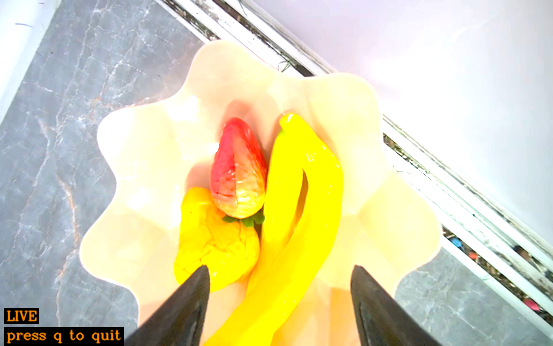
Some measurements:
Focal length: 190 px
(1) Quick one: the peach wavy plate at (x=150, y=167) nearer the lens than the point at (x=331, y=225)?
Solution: no
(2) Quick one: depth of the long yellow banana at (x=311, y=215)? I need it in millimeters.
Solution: 145 millimeters or so.
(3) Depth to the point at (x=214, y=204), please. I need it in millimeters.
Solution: It's about 164 millimeters away.
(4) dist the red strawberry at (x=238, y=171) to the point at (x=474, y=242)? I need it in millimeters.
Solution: Approximately 253 millimeters.
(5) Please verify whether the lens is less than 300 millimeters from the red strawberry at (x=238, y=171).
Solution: yes
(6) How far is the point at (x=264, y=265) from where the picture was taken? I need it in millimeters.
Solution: Roughly 166 millimeters.
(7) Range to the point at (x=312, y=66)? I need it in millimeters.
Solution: It's about 229 millimeters away.
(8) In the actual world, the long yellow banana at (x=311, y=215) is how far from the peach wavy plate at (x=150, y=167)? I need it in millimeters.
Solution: Best guess: 141 millimeters.
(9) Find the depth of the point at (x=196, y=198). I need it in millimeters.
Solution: Roughly 165 millimeters.
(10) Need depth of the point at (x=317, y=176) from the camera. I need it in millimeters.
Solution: It's 143 millimeters away.
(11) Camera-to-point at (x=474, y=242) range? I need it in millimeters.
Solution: It's roughly 203 millimeters from the lens.
